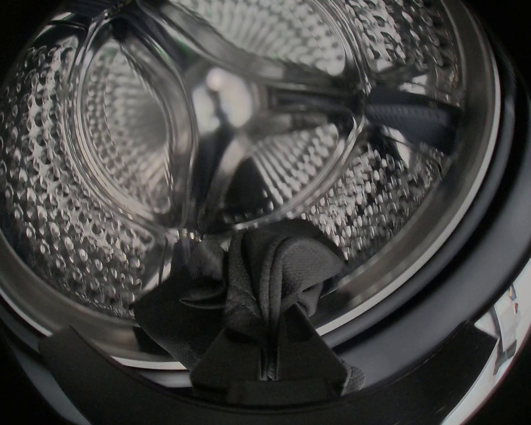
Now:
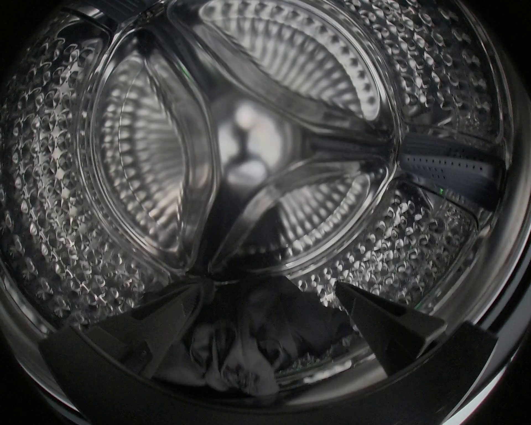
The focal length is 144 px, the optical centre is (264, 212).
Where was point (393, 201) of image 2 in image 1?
[362, 151]
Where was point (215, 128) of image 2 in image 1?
[189, 94]
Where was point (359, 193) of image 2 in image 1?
[332, 145]
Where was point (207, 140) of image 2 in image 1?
[184, 105]
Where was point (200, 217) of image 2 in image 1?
[186, 178]
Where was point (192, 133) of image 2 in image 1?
[171, 100]
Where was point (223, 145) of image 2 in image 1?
[198, 108]
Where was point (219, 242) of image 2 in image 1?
[205, 198]
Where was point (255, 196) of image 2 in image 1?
[231, 151]
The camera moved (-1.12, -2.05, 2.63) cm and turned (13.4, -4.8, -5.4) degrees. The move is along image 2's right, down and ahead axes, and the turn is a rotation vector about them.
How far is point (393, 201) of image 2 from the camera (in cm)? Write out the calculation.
Same point in image 1: (362, 151)
Lens distortion: too large to triangulate
Depth ≈ 19.9 cm
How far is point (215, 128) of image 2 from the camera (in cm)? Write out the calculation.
Same point in image 1: (189, 94)
Lens distortion: too large to triangulate
Depth ≈ 12.3 cm
